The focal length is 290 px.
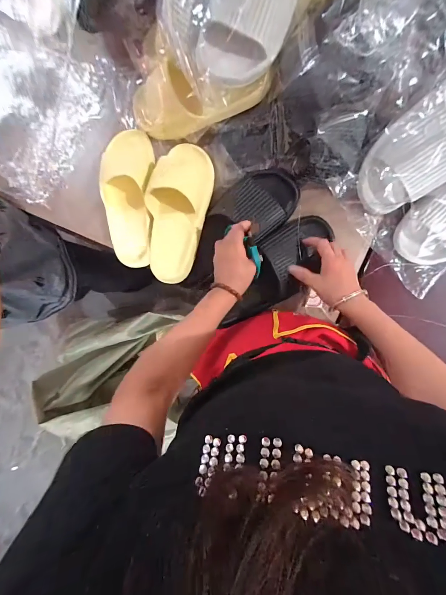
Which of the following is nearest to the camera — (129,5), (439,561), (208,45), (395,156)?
(439,561)

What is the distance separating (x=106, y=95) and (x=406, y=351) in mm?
664

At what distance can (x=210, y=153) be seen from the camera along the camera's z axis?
51.5 centimetres

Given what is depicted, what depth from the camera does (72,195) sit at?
55.9cm

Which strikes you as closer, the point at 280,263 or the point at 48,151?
the point at 280,263

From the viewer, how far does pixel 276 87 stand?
422mm

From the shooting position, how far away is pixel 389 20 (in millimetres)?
363

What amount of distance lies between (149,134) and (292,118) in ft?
0.86

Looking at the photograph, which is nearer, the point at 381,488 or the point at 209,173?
the point at 381,488

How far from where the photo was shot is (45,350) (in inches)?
55.68

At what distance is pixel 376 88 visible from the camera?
416mm

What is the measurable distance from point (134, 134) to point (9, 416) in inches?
63.17

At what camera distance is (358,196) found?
18.93 inches

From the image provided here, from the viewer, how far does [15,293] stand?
0.56 m

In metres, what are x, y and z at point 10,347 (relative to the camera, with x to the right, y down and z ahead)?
(-1.008, 0.235, 1.358)

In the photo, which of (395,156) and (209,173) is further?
(209,173)

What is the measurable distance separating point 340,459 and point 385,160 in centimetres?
44.2

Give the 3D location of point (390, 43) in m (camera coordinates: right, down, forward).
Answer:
(0.221, -0.335, 0.379)

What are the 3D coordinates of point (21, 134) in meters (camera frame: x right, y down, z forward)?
(-0.371, -0.299, 0.528)

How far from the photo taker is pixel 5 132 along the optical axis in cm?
51.4

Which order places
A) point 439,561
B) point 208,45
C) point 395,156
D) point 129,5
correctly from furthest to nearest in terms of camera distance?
1. point 129,5
2. point 395,156
3. point 208,45
4. point 439,561

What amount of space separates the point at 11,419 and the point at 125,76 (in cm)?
166.3

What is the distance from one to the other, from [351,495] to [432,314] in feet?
1.49
